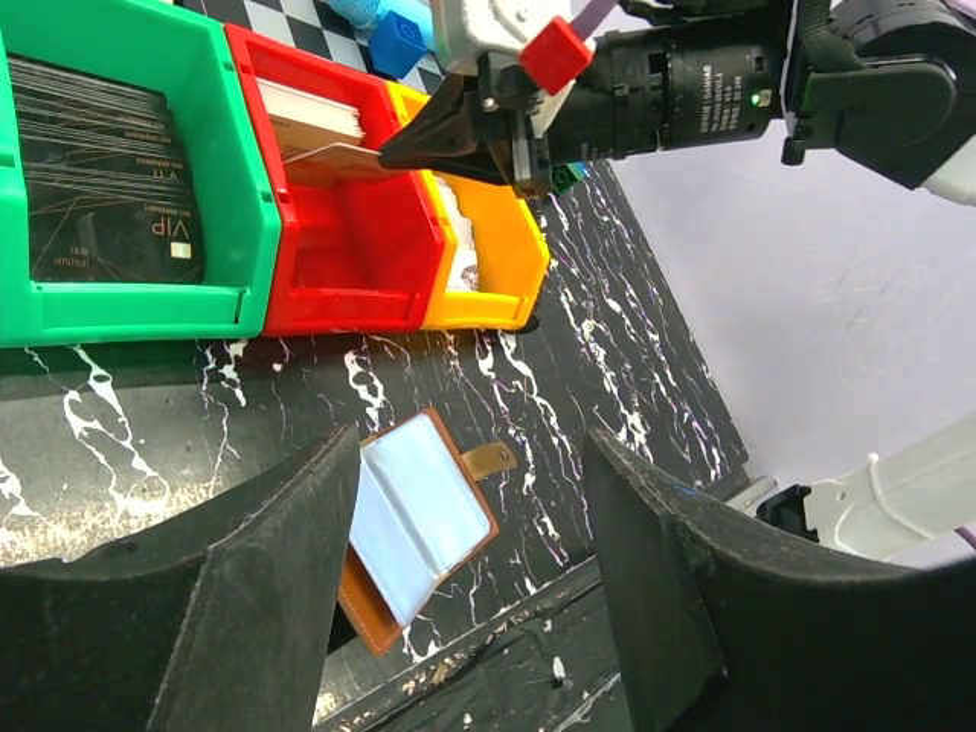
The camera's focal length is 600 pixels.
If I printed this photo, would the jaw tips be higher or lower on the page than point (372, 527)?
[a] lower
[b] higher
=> b
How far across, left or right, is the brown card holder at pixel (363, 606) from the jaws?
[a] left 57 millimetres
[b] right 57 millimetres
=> a
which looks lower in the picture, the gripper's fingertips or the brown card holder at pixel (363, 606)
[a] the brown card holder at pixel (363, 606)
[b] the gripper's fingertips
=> a
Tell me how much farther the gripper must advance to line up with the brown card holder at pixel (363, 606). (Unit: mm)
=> 23 millimetres.
